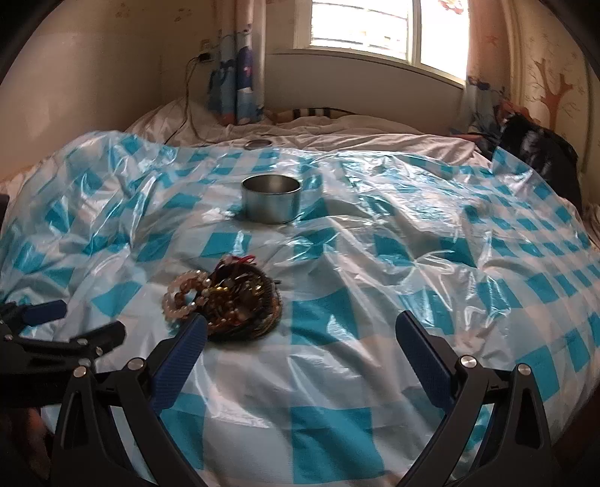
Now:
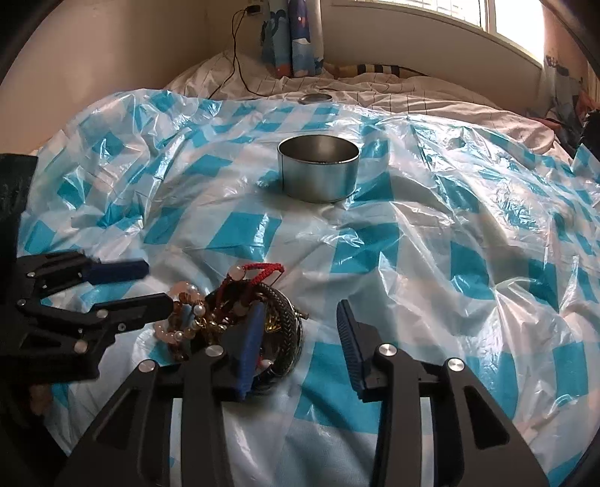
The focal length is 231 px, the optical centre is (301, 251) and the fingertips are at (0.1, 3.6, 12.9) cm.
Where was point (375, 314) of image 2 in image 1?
[327, 276]
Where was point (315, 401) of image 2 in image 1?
[303, 334]
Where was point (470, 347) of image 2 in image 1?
[399, 289]
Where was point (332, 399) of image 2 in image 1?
[315, 329]
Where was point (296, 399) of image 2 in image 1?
[289, 335]
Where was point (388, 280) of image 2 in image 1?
[332, 257]
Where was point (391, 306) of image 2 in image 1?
[337, 269]
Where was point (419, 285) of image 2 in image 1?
[354, 259]
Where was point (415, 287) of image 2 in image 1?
[352, 260]
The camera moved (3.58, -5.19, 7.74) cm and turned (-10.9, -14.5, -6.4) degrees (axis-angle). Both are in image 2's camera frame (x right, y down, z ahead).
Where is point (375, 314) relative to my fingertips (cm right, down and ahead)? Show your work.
In image 1: (327, 276)
Lens distortion: small
Corrected for the turn = (327, 276) rotated by (10.9, 14.5, 6.4) degrees = (388, 238)
Shift in y = 238 − 314 = -76 px
Pixels from centre = 238 − 251 = -13 px
Depth = (focal length × move down − pixels from centre × move ahead) ÷ shift = (231 × (-5.19) − (-13) × 7.74) ÷ (-76) = (-1198.89 − (-100.62)) ÷ (-76) = -1098.27 ÷ (-76) = 14.5 cm
Right of the camera ≈ 5.0 cm
Down from the camera ≈ 4.2 cm
From the fingertips = (right, down, depth) − fingertips = (5.0, 4.2, 14.5) − (0.1, 3.6, 12.9) = (4.9, 0.6, 1.6) cm
Between the fingers? maybe
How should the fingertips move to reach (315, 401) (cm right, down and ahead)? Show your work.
In image 1: (303, 334)
Lens distortion: too large to triangulate
Depth by eye ≈ 11.3 cm
Right of the camera ≈ 0.8 cm
Down from the camera ≈ 8.7 cm
From the fingertips = (right, down, depth) − fingertips = (0.8, 8.7, 11.3) − (0.1, 3.6, 12.9) = (0.7, 5.1, -1.6) cm
Between the fingers? no
